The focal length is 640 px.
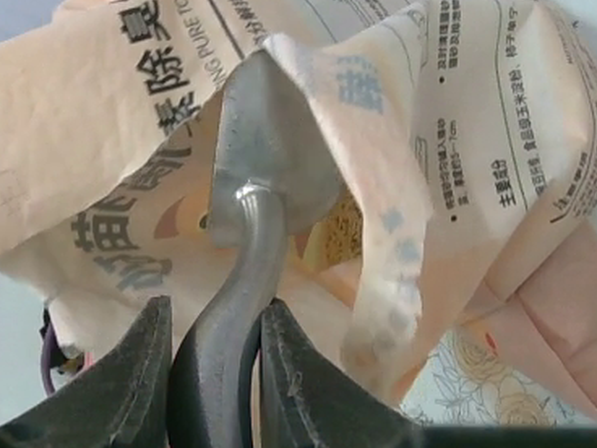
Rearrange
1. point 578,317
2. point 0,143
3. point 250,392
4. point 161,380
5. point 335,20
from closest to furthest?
1. point 161,380
2. point 250,392
3. point 0,143
4. point 335,20
5. point 578,317

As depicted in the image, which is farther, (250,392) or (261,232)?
(261,232)

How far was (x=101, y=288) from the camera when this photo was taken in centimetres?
20.1

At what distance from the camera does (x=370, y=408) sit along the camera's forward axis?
3.33 inches

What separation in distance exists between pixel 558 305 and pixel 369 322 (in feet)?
0.400

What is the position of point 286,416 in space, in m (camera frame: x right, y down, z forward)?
(-0.002, 0.024, 0.081)

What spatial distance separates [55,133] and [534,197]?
142mm

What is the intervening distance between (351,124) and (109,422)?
3.81 inches

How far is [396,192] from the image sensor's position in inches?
5.88

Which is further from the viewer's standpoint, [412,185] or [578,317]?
[578,317]

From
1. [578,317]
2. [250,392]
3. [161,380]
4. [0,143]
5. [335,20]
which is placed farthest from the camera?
[578,317]

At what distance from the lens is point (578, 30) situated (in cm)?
27.5

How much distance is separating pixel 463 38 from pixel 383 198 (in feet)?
0.270

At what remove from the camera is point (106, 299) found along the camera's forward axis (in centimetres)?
20.1

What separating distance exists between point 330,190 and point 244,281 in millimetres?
47

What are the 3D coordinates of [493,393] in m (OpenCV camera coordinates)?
(0.085, 0.074, 0.289)

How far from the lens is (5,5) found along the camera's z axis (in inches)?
25.61

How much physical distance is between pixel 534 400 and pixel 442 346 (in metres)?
0.057

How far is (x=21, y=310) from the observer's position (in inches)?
96.79

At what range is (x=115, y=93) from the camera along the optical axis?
0.488ft

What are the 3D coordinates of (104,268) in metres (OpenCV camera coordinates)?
(-0.063, 0.015, 0.202)

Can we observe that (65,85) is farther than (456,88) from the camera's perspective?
No

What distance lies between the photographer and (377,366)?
14.2 cm
